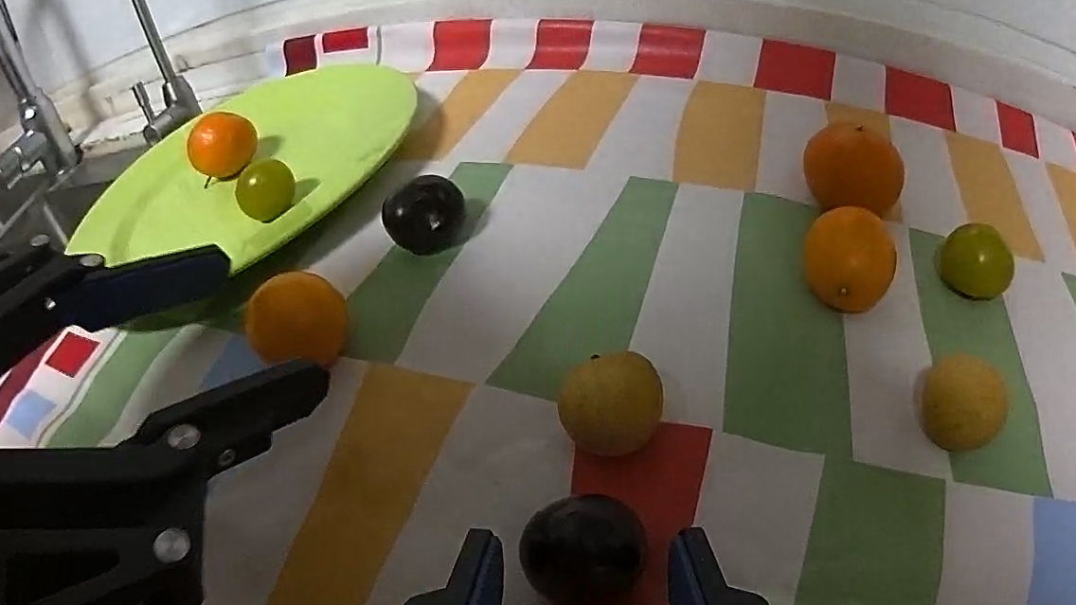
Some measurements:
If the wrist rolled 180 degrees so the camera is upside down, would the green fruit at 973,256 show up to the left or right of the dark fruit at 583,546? left
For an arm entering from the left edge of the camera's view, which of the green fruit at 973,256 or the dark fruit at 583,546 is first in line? the dark fruit
